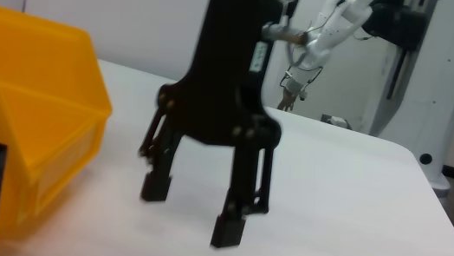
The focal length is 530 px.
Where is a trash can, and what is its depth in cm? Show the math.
Pixel: (16, 107)
Opposite edges: (24, 14), (24, 236)
Apparent size = 236 - 14 = 222 px
True size ≈ 17.7 cm
Depth = focal length × true size / apparent size = 530 × 17.7 / 222 = 42.3 cm
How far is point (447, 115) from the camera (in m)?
1.97
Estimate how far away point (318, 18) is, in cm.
218.0
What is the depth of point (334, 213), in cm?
49.4
